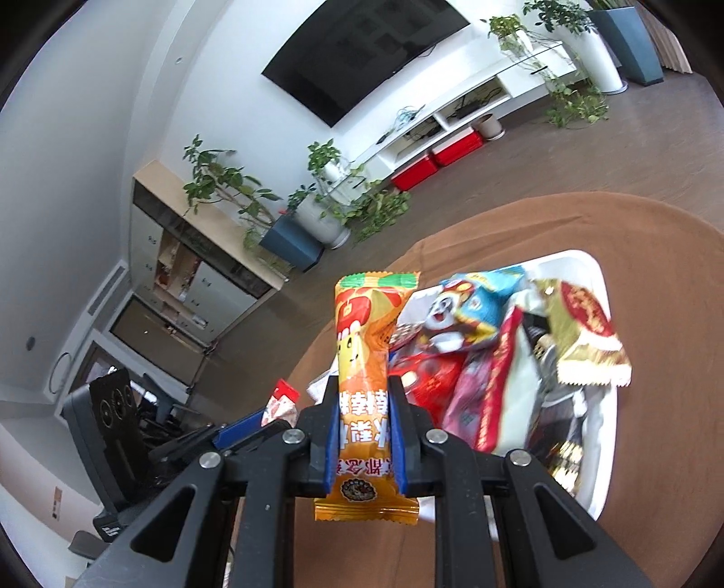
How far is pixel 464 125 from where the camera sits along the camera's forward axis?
1385 millimetres

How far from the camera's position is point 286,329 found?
215.5cm

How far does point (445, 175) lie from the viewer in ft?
5.206

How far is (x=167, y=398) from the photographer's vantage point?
8.241 feet

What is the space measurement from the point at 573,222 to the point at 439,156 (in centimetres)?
172.8

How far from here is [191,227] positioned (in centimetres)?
251.0

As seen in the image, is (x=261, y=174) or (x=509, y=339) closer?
(x=509, y=339)

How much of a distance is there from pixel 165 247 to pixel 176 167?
1.189 metres

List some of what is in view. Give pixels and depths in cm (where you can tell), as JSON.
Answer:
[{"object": "gold-and-red packet", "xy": [583, 329]}, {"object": "orange packet", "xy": [364, 353], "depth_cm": 10.9}]

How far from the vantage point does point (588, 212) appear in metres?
0.198

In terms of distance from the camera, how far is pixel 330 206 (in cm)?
204.6

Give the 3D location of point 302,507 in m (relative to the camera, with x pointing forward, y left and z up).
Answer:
(0.264, 0.071, -0.226)

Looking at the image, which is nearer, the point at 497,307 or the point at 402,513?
the point at 402,513

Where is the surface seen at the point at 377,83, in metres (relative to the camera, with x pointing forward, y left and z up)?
(1.383, -0.089, 1.544)

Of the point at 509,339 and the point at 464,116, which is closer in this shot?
the point at 509,339

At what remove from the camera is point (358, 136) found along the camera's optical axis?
1759mm

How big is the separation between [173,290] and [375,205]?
3.570 metres

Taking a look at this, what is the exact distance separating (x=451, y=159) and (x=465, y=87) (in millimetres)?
543
